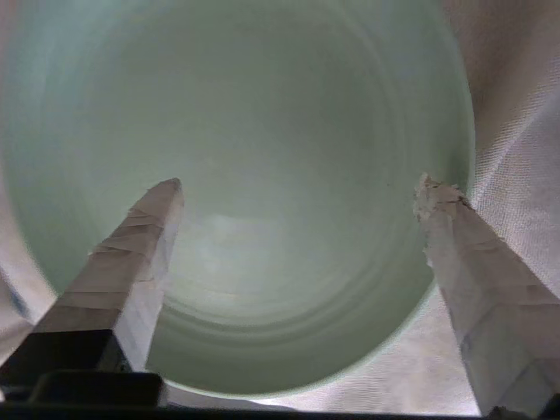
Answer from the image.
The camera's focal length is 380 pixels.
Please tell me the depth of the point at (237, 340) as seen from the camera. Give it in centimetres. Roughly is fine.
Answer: 18 centimetres.
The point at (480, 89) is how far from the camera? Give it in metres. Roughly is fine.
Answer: Its depth is about 0.13 metres.
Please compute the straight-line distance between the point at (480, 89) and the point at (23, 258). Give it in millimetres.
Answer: approx 251 millimetres
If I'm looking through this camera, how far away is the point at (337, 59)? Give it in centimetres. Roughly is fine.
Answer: Around 15 centimetres.
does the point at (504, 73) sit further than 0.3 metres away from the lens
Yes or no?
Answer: no
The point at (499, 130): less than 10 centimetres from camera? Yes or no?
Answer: no
